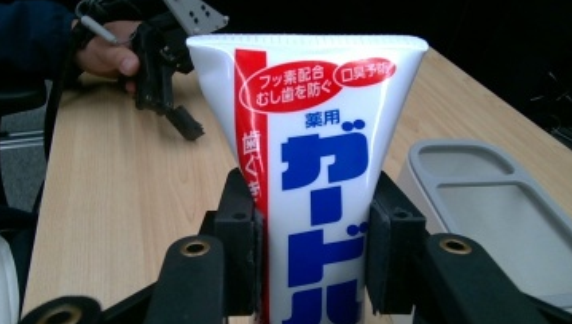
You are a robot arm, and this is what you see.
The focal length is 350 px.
The tray at [496, 206] is farther from the camera than the spot at [429, 246] by 0.163 m.
Between the spot at [348, 58] and the spot at [534, 265], the nearer to the camera turns out to be the spot at [348, 58].
In camera coordinates, the spot at [118, 110] has a depth of 0.408 m.
Of the spot at [330, 221] and the spot at [123, 39], the camera is farther from the spot at [123, 39].
From the viewpoint of this photo, the spot at [244, 280] is 0.076 m away.
